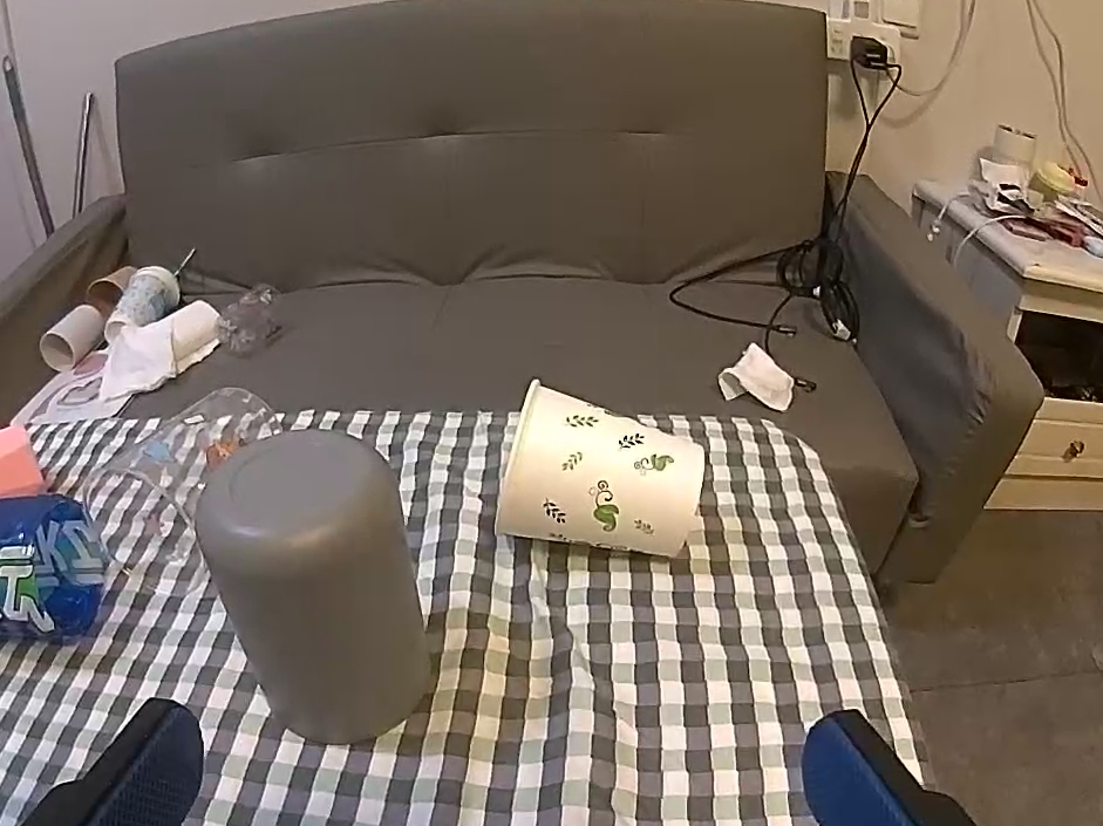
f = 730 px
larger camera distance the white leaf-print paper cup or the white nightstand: white nightstand
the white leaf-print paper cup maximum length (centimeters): 8.3
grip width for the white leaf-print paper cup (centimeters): 5.6
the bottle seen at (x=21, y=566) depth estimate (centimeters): 26.2
